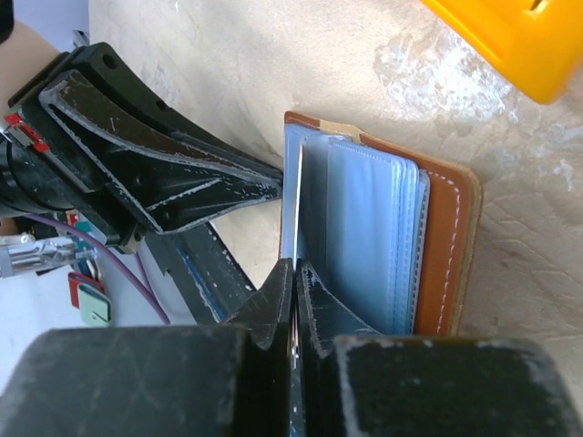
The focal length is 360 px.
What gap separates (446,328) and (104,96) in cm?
17.8

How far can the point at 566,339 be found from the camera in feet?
0.396

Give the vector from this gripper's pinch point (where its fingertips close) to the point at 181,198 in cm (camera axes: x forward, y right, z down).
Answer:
(5.7, -6.6, -3.3)

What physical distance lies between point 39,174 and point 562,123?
0.717 feet

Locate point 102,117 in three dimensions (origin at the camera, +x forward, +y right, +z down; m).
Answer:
(0.167, -0.092, -0.050)

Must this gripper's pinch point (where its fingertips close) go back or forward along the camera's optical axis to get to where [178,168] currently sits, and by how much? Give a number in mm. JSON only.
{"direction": "forward", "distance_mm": 48}

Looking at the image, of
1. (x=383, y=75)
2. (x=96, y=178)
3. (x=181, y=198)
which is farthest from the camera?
(x=181, y=198)

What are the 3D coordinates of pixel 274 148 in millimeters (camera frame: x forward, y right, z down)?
(226, -15, -47)

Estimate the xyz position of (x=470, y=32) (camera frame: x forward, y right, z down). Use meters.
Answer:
(0.095, 0.046, -0.052)

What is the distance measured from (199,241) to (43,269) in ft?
1.624

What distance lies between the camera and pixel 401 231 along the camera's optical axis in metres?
0.110

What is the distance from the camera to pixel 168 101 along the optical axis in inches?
13.22

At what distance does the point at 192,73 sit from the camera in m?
0.289

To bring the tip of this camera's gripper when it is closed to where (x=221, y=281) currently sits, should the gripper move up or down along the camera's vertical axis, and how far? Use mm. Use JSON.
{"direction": "down", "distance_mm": 32}

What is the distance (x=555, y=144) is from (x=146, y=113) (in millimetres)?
180

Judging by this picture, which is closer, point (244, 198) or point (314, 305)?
point (314, 305)

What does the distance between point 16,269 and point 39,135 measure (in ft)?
1.973

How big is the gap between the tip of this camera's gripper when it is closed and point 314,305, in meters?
0.056

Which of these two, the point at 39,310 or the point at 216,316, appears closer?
the point at 216,316

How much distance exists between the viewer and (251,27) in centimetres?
22.0

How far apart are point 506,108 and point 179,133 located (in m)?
0.154

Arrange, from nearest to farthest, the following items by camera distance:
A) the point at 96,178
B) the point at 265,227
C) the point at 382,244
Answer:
the point at 382,244, the point at 96,178, the point at 265,227

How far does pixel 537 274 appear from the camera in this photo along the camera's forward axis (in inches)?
4.87

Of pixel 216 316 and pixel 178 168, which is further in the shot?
pixel 216 316

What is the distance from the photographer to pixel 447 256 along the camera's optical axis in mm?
100

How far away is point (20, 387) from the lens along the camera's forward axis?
0.101 ft

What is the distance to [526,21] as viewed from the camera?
7.6 centimetres
